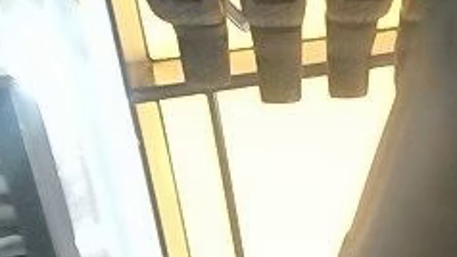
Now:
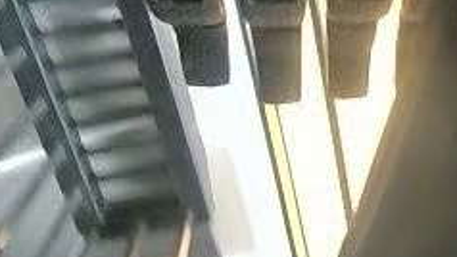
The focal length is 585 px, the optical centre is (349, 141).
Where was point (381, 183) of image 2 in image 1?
on the gripper
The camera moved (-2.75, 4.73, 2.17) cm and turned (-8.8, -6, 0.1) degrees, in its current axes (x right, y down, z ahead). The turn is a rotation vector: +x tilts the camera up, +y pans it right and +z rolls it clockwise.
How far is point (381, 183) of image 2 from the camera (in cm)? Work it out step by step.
Same point in image 1: it moves with the camera, so can't triangulate
Depth by eye ≈ 6.3 cm
